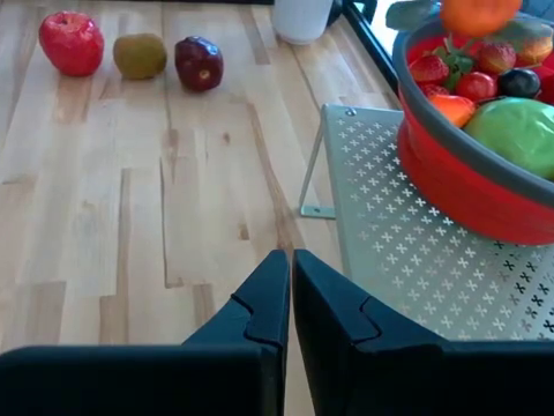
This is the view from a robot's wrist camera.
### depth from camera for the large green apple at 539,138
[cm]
21.0 cm

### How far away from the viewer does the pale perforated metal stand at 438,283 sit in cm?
22.9 cm

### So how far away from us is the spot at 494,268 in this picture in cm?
24.0 cm

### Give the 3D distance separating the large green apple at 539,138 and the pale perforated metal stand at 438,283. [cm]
9.8 cm

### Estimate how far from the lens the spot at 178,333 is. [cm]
32.0 cm

